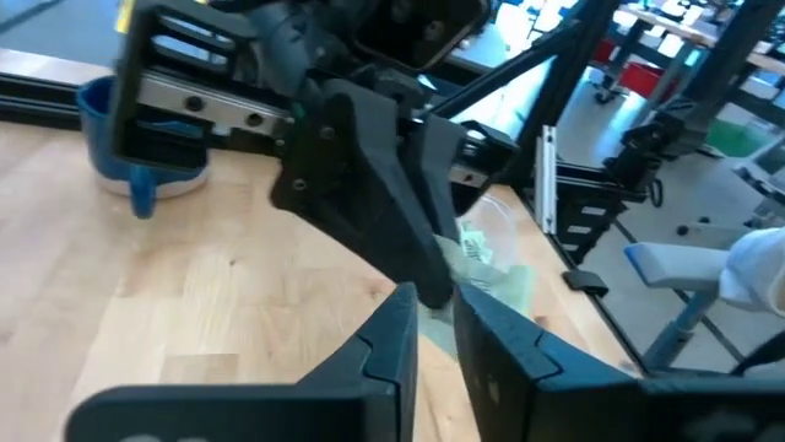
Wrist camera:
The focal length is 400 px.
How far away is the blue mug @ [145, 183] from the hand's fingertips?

approx. 30.0 cm

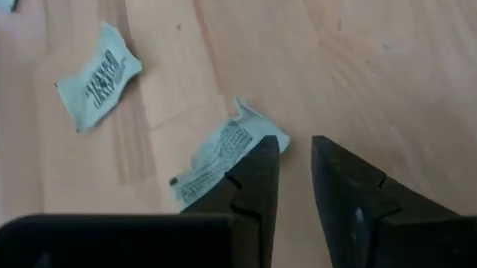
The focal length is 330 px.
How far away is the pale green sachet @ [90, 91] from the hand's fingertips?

approx. 13.4 cm

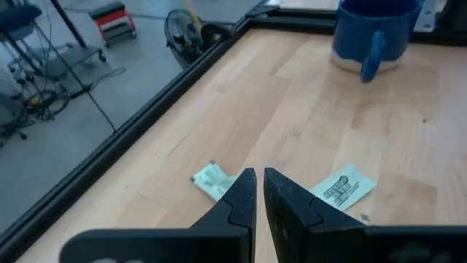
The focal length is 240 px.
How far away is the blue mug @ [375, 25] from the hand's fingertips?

approx. 29.8 cm

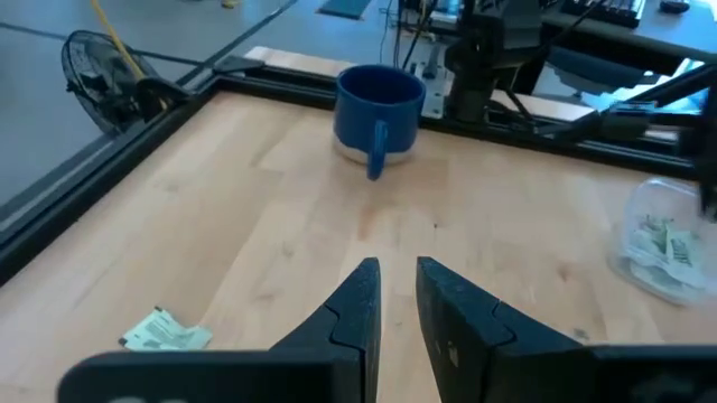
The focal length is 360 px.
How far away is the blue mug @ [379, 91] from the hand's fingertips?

approx. 38.4 cm

